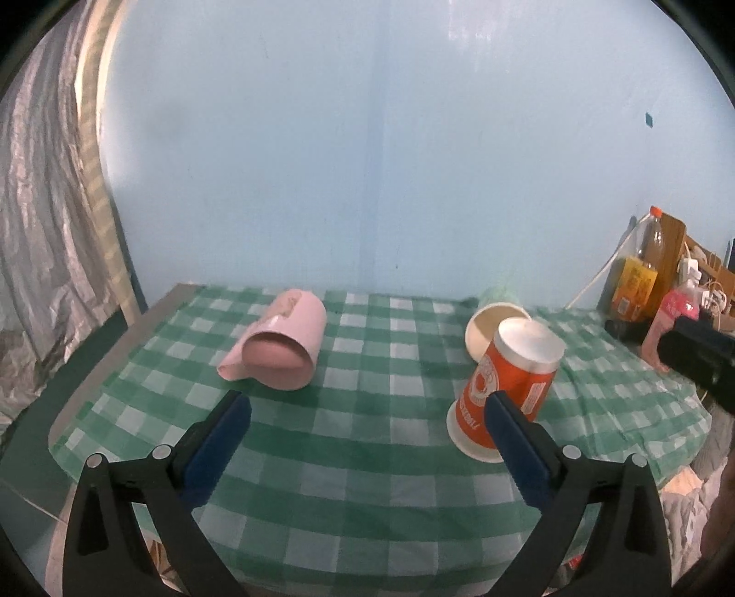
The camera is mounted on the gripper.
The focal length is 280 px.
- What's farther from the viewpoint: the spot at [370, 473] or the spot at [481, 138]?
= spot at [481, 138]
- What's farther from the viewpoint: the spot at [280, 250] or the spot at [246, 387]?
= spot at [280, 250]
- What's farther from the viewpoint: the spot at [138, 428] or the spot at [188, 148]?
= spot at [188, 148]
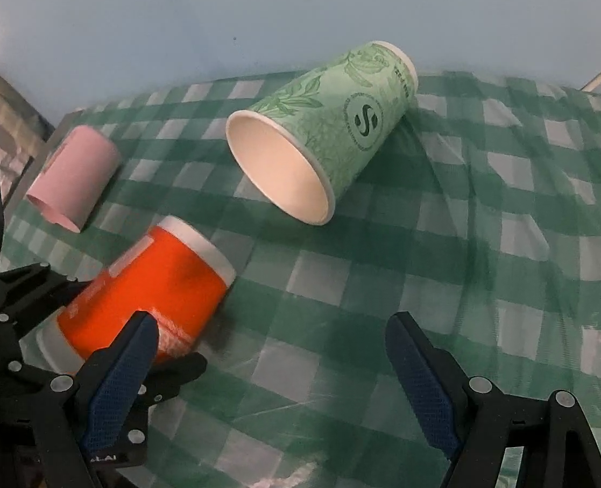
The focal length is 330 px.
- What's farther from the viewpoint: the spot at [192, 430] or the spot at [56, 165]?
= spot at [56, 165]
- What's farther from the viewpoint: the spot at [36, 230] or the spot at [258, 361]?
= spot at [36, 230]
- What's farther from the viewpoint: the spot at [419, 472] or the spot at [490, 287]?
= spot at [490, 287]
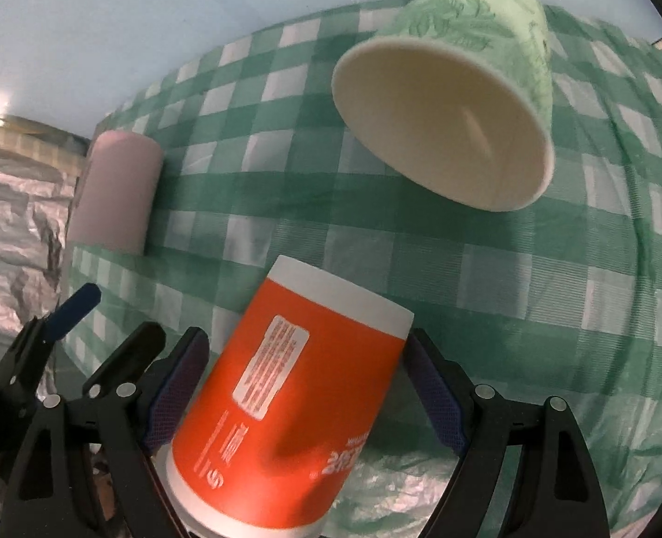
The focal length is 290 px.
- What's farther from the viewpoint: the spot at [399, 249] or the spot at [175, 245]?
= spot at [175, 245]
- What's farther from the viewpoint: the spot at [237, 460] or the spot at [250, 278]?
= spot at [250, 278]
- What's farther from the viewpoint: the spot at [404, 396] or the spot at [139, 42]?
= spot at [139, 42]
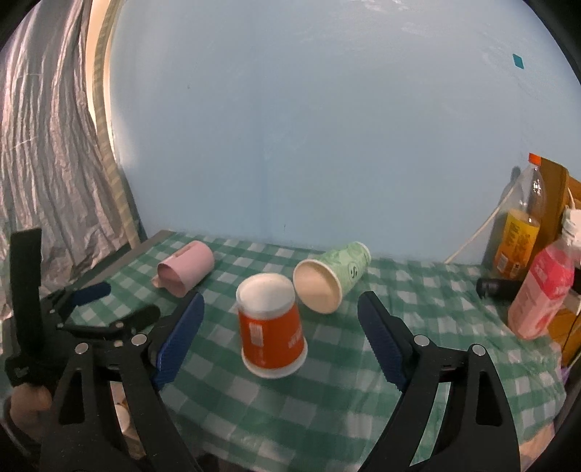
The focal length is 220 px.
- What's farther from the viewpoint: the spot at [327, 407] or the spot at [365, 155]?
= spot at [365, 155]
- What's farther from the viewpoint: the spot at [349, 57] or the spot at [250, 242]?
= spot at [250, 242]
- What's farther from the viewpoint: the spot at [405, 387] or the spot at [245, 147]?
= spot at [245, 147]
